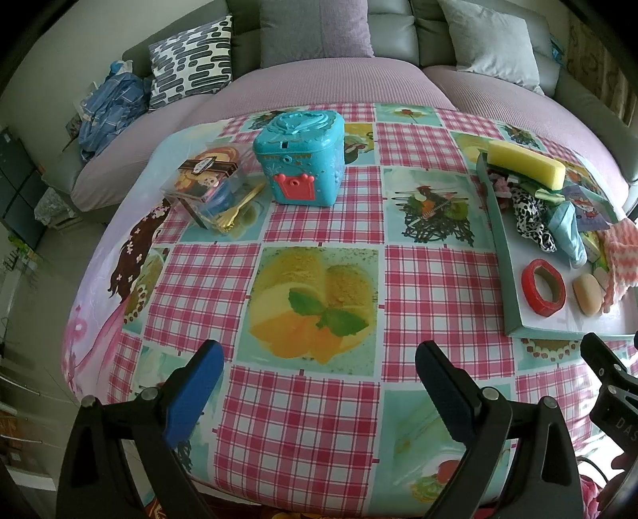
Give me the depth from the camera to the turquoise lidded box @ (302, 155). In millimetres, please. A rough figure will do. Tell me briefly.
Somewhere near 193 millimeters.
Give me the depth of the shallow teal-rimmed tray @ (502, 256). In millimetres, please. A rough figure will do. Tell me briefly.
Somewhere near 181 millimeters.
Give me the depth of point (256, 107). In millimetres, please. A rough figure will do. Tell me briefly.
Somewhere near 458 millimeters.
